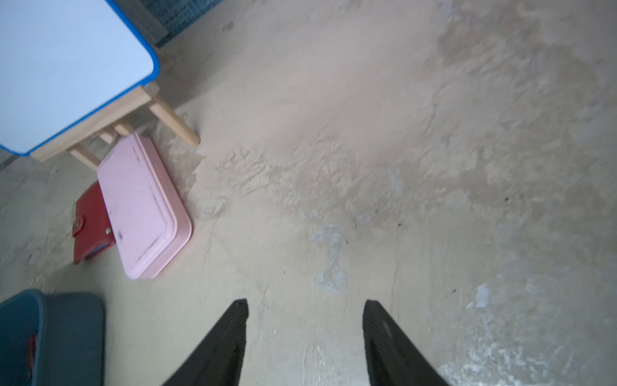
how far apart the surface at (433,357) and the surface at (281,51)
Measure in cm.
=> 34.9 centimetres.
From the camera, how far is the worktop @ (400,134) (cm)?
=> 21.1 centimetres.
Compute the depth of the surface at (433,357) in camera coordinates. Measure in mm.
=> 162 millimetres.
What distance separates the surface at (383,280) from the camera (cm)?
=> 18.6 centimetres.
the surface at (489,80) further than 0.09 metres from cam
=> Yes.
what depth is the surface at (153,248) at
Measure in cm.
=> 25.4 centimetres.
